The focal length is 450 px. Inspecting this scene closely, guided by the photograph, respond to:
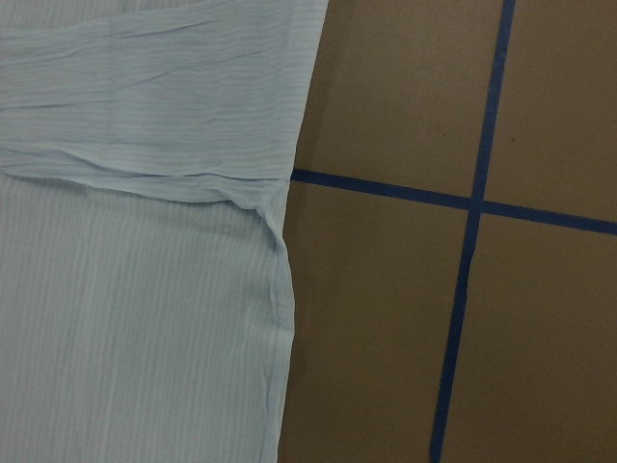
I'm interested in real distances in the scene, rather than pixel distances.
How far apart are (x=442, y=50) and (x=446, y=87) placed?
0.03 meters

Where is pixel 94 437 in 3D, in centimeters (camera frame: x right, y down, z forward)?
(-16.2, 15.7, 33.6)

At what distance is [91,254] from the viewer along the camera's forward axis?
0.35 metres

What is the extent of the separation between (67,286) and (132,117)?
5.59 inches

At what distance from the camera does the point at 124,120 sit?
0.35m

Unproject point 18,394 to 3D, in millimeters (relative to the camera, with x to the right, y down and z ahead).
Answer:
(-222, 126, 338)

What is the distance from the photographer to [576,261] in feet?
1.15

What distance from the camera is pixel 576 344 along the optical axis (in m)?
0.34

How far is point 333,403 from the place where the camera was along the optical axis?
0.34m

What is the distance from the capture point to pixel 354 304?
34.7 centimetres

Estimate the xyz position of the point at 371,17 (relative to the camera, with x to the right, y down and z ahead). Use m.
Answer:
(0.050, -0.172, 0.362)

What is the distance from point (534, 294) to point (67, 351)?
36.4cm

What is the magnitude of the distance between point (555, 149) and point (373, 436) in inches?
10.49

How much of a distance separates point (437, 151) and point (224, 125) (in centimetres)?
17.0

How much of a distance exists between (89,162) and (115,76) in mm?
72

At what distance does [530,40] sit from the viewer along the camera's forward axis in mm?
361

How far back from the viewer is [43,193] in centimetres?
34.7

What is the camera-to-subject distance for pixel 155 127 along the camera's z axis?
0.35 m
